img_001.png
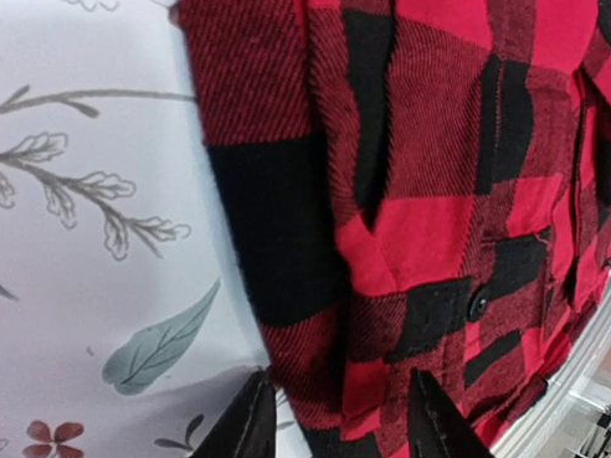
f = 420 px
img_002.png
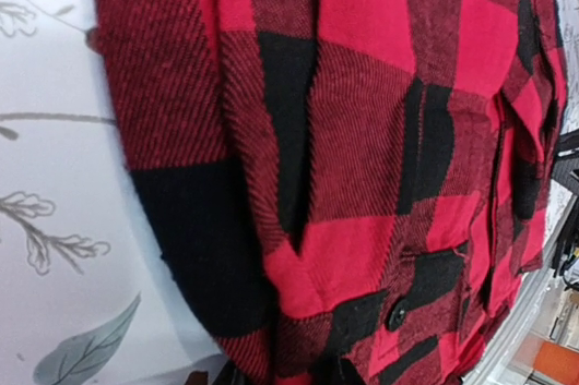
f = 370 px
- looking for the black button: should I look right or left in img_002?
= right
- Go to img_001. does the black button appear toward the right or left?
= right
